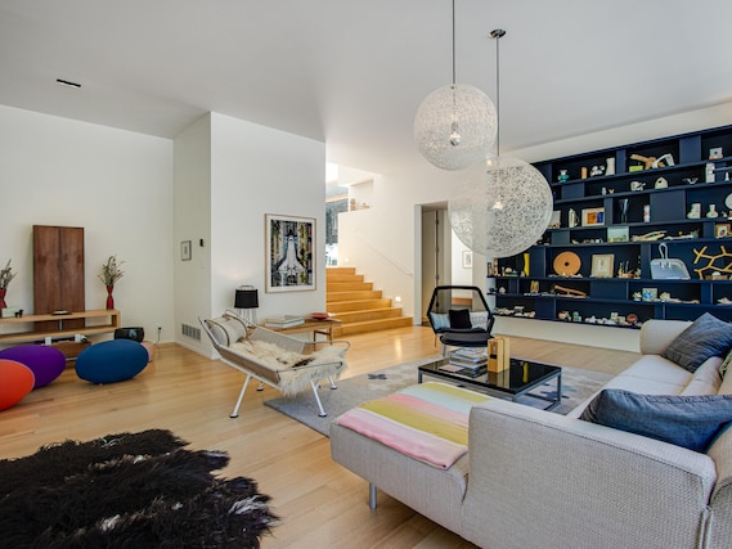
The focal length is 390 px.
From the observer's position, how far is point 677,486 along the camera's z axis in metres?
1.04

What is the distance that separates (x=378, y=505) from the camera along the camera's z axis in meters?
1.96

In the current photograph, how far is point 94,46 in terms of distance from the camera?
347 centimetres

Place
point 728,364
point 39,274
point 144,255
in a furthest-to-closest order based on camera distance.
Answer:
point 144,255 → point 39,274 → point 728,364

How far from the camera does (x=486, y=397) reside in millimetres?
2253

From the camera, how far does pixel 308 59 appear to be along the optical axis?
365 cm

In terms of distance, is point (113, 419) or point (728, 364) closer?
point (728, 364)

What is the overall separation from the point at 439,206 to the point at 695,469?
23.2ft

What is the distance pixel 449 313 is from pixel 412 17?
322 cm

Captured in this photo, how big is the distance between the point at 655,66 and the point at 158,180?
6271mm

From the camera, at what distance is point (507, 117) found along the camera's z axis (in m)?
5.02

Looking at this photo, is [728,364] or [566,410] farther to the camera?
[566,410]

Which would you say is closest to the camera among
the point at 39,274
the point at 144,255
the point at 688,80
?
the point at 688,80

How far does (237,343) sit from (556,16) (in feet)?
12.7

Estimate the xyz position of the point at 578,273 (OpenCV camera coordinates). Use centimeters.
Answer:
(315, -2, 566)

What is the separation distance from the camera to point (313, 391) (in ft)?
11.0

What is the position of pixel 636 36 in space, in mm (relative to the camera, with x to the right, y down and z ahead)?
(2267, -1995, 3192)

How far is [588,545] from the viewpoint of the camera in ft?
3.88

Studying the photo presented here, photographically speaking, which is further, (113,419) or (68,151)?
(68,151)

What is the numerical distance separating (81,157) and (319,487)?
17.8ft

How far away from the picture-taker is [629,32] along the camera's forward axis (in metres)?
3.14

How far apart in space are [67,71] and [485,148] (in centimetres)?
410

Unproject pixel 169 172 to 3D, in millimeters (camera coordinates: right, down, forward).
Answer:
(-2941, -1524, 5961)
